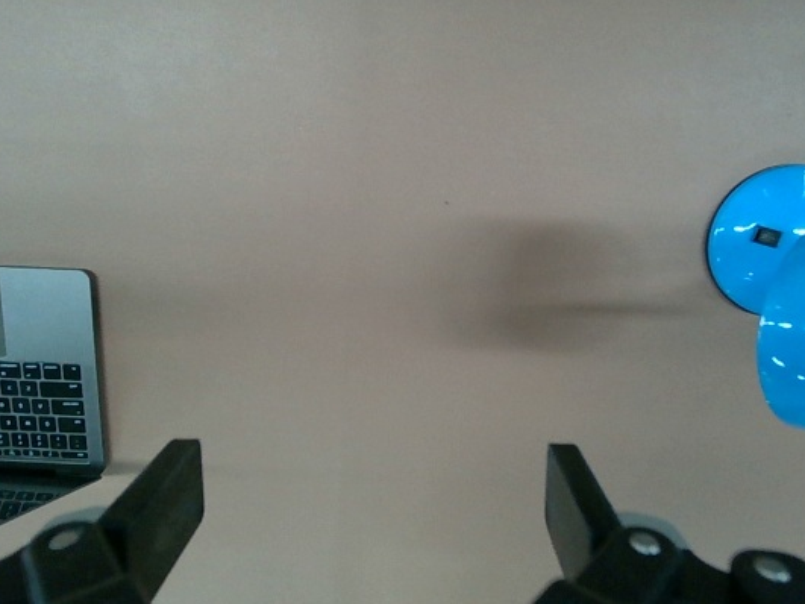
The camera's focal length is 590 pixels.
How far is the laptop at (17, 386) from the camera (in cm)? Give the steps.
Physical size ≈ 21.8 cm
Edges: (17, 267), (17, 515)
Size in pixels = 515 - 267 = 248 px
Distance = focal length * physical size / size in pixels = 590 * 21.8 / 248 = 51.9 cm
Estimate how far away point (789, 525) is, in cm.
59.2
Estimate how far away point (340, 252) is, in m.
0.541
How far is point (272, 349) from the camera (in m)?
0.559
